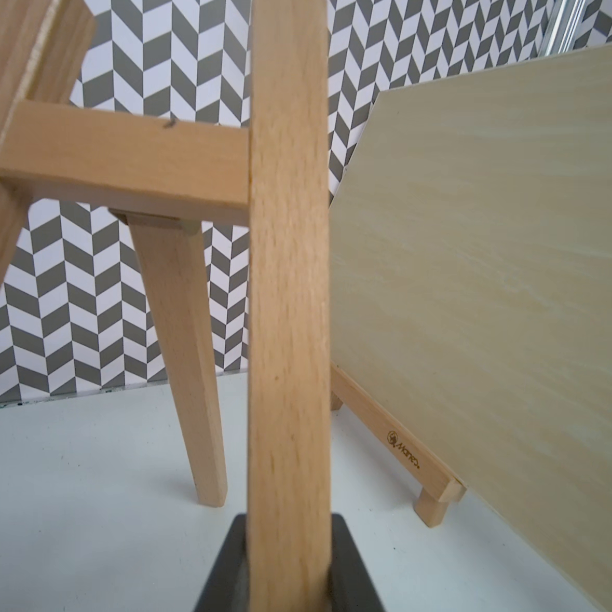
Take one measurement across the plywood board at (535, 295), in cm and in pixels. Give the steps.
Actual span ≈ 31.4 cm
Edges: (535, 60), (535, 546)
Span in the image = 546 - 60 = 486 px
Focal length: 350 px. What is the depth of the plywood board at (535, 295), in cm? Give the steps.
Distance from the camera = focal length · actual span / span in the image = 350 · 31.4 / 486 = 22.6 cm
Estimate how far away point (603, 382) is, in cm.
19.7
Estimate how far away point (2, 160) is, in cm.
8.9
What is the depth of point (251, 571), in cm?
7.1
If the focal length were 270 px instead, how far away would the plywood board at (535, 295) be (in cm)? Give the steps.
Distance from the camera = focal length · actual span / span in the image = 270 · 31.4 / 486 = 17.4 cm
